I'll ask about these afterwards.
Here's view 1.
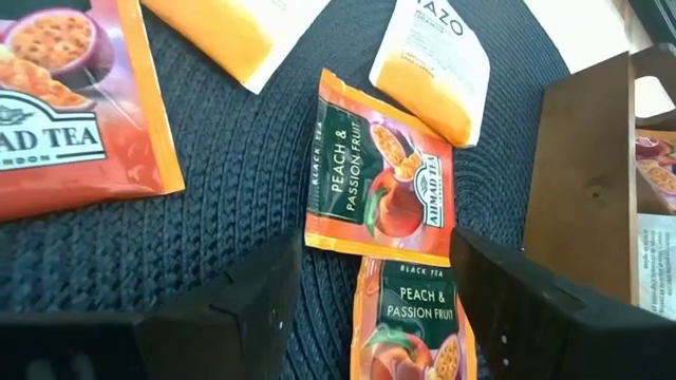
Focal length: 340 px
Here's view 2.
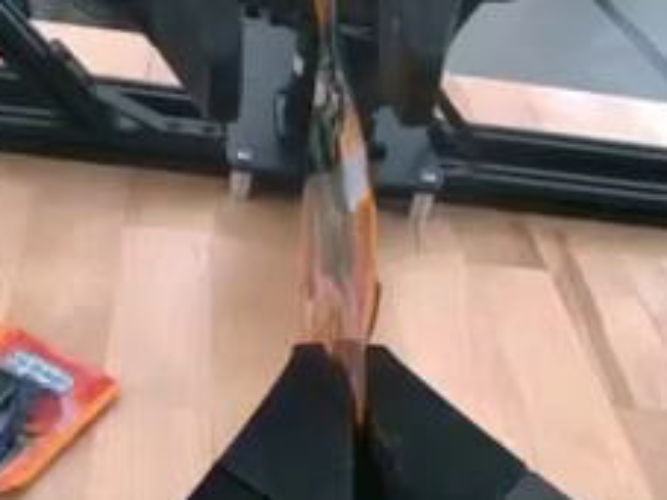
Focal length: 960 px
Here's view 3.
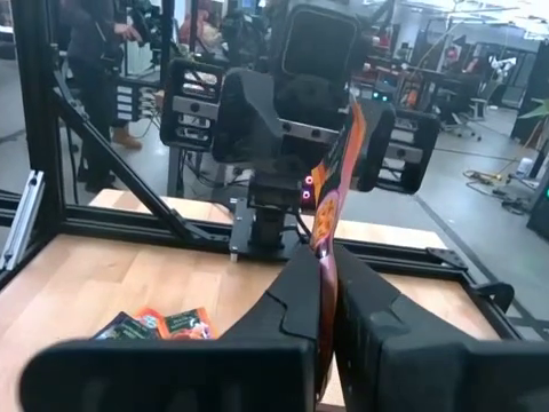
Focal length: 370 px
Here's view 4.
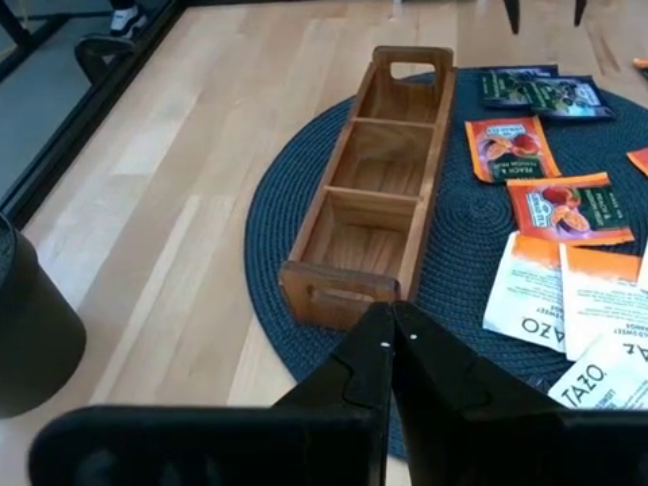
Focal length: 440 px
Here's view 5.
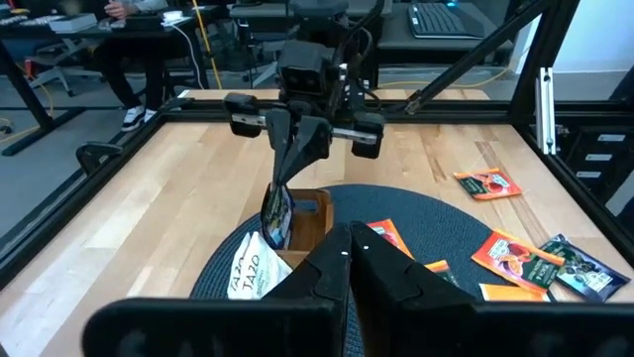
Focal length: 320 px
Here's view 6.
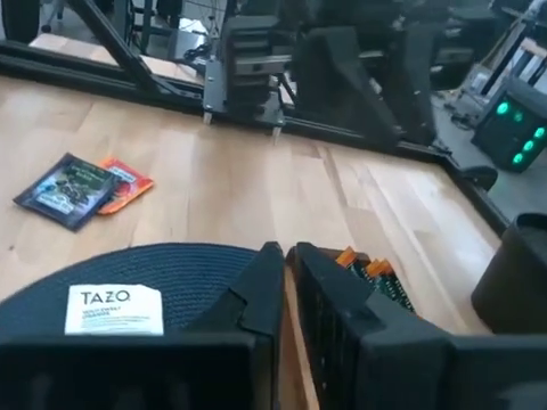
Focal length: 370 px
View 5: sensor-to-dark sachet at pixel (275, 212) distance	336 millimetres
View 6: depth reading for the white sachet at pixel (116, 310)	266 millimetres
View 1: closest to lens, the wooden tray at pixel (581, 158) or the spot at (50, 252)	the spot at (50, 252)
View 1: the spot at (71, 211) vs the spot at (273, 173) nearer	the spot at (71, 211)
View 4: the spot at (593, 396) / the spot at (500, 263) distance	101 millimetres
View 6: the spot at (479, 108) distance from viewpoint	3840 millimetres
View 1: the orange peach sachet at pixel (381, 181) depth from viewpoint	129 millimetres
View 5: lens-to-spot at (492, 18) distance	1035 millimetres
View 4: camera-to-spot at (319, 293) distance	256 millimetres
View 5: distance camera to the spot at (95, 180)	493 millimetres
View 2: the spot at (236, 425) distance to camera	398 millimetres
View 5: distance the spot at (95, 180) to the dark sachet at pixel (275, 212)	342 millimetres
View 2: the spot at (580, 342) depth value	495 millimetres
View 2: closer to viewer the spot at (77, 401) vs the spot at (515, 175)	the spot at (77, 401)
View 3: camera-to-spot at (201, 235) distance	636 millimetres
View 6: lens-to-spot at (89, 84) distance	501 millimetres
